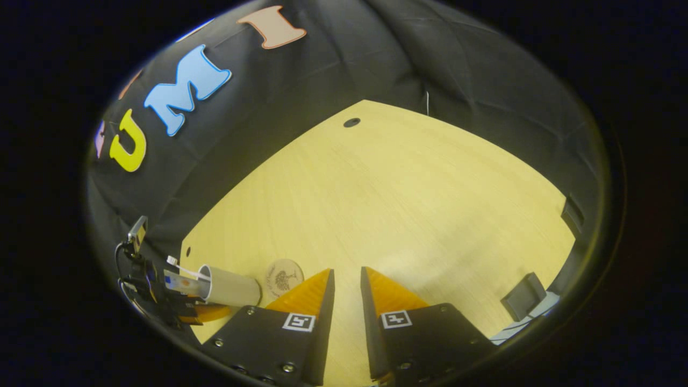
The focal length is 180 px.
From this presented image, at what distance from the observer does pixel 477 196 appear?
183 millimetres

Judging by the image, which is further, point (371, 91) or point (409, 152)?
point (371, 91)

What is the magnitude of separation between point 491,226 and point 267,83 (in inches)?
26.39

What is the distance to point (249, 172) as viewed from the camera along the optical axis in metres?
0.620

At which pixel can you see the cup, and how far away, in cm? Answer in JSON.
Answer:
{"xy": [231, 290], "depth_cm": 19.0}

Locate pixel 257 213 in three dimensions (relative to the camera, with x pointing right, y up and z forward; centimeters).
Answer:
(-18.9, -0.7, 37.8)

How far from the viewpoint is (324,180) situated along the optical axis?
337 mm

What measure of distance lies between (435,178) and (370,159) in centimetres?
13.2

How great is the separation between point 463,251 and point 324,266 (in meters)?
0.176

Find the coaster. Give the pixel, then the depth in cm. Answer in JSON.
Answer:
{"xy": [282, 278], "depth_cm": 23.6}

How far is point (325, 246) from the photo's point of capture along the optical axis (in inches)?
9.63

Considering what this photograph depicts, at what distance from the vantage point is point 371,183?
0.281m

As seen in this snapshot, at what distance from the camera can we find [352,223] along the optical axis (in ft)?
0.820

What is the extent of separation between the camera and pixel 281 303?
3.54 inches

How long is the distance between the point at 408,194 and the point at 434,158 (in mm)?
92

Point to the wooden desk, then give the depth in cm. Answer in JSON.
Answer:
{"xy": [403, 204], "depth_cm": 23.3}

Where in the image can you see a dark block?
(518, 303)

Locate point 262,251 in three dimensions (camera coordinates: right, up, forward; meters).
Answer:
(-0.140, -0.085, 0.293)

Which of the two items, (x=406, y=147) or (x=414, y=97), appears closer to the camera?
(x=406, y=147)

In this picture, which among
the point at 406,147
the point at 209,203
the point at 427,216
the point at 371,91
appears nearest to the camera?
the point at 427,216

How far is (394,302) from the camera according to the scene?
90 millimetres
